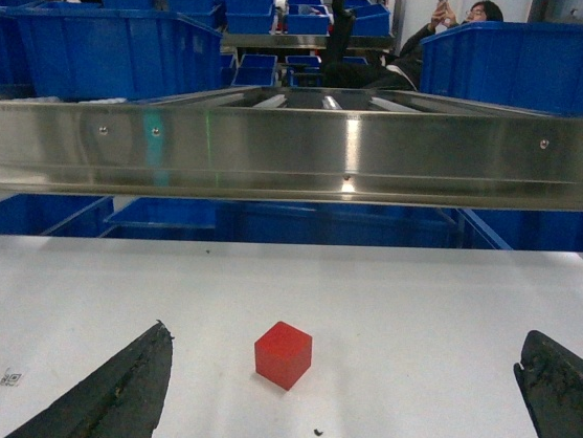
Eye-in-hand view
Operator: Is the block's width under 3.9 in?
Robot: Yes.
